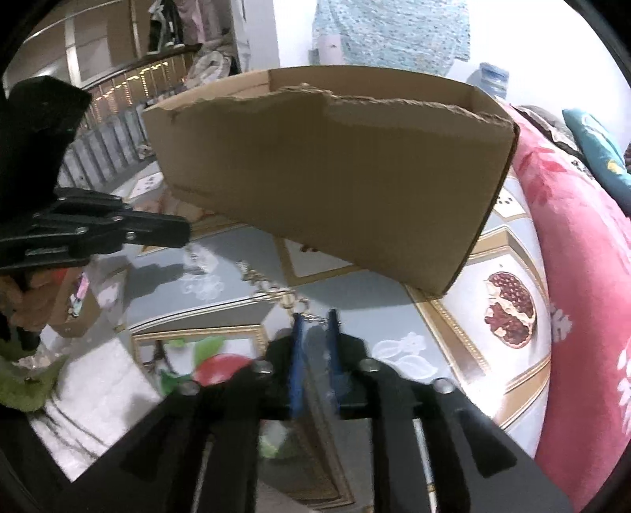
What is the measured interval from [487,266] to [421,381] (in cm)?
10.5

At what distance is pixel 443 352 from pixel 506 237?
0.436 feet

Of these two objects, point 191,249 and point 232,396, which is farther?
point 191,249

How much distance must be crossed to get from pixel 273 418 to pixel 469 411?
62 mm

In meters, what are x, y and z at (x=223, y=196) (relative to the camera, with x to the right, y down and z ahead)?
(-0.075, -0.054, 0.190)

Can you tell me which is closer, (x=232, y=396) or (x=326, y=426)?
(x=232, y=396)

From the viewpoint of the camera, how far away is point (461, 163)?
7.9cm

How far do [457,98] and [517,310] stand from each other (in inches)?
9.17

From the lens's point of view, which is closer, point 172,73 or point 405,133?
point 405,133

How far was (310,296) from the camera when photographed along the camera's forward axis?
15.1cm

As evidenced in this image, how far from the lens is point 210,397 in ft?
0.222

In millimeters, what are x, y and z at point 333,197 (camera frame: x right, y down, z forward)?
(12, -35, 132)

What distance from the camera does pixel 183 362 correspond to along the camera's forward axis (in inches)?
4.92

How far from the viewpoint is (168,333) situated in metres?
0.138

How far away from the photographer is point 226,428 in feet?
0.166

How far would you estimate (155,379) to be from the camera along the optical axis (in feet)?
0.395

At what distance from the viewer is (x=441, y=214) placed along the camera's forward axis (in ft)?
0.334

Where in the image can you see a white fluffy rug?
(90, 399)
